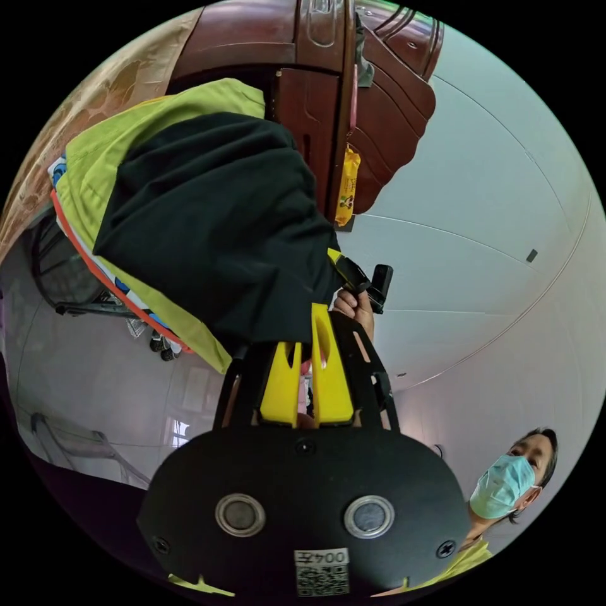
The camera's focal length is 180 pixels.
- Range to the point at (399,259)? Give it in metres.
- Looks like 0.754 m.
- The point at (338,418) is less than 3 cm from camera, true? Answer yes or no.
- no
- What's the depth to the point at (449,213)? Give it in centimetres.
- Close to 53.7 cm.
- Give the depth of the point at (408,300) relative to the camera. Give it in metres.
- It's 0.954 m away.
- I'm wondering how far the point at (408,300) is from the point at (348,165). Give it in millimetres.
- Straight line: 848 mm.
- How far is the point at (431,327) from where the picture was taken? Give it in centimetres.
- The camera is 115.3 cm from the point at (431,327).
